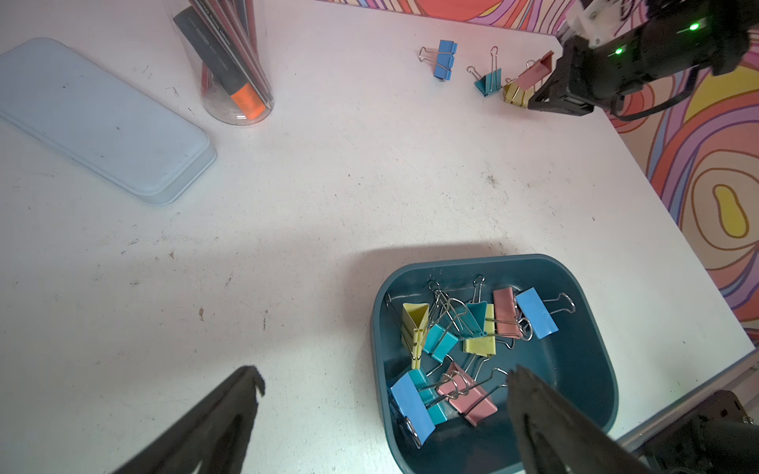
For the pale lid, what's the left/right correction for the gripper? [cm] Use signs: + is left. +27.3
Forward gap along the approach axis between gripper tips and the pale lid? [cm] 21.7
